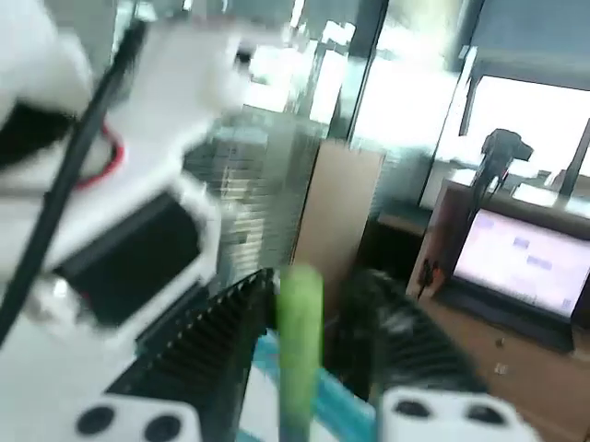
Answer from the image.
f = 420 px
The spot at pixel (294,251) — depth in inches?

Approximately 49.2 inches.

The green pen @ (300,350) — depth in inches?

Approximately 4.8 inches.

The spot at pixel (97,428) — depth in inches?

Approximately 2.9 inches.

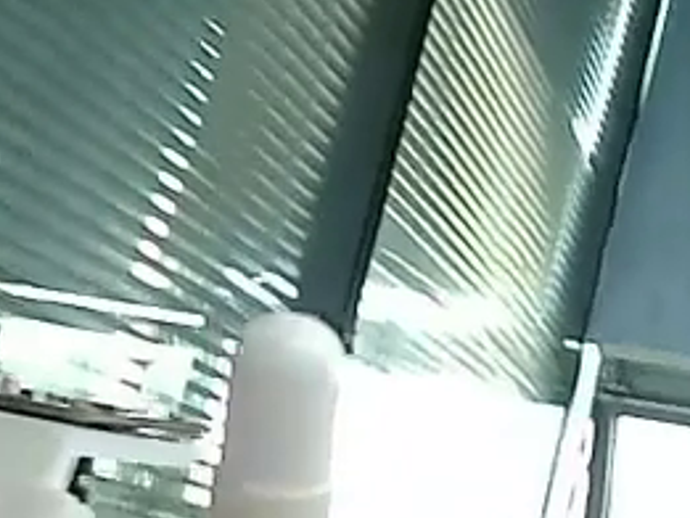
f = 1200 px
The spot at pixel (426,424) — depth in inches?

Approximately 61.9 inches.

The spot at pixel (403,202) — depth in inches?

Approximately 57.4 inches.

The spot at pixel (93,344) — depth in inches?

Approximately 39.5 inches.

